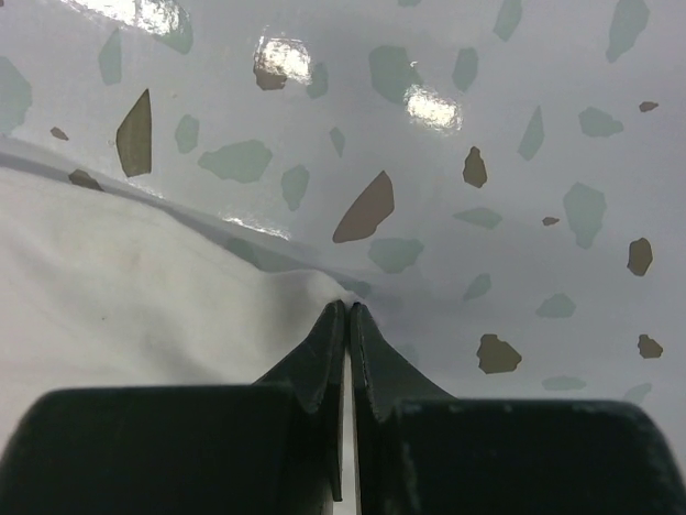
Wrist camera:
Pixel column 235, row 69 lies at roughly 125 mm from the camera.
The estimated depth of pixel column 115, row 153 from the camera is 135 mm.
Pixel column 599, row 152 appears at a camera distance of 130 mm.
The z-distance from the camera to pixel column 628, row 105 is 125 mm.
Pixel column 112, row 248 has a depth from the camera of 144 mm.
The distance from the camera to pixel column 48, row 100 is 130 mm.
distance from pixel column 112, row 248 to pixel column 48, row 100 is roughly 47 mm
